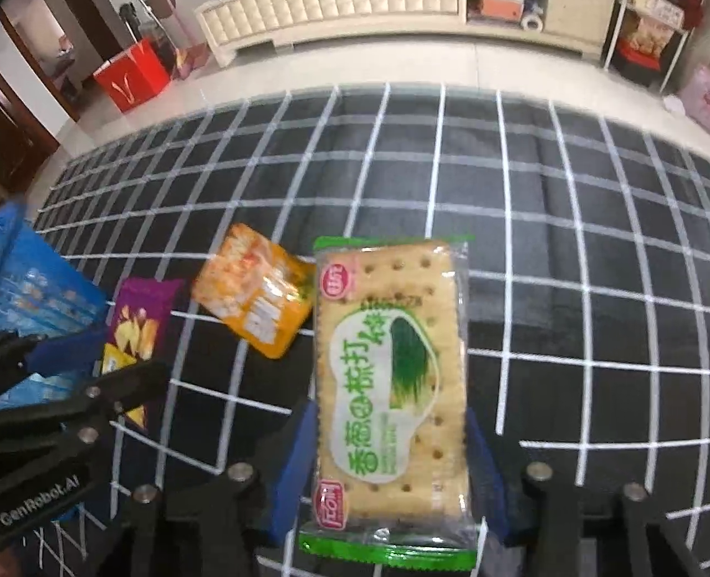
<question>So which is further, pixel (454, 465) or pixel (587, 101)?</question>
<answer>pixel (587, 101)</answer>
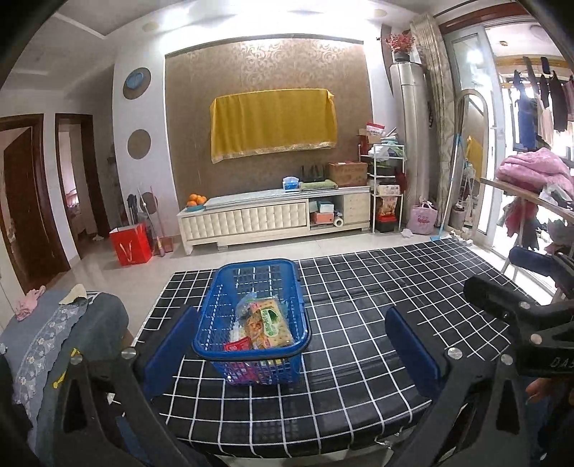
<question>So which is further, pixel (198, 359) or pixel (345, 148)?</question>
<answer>pixel (345, 148)</answer>
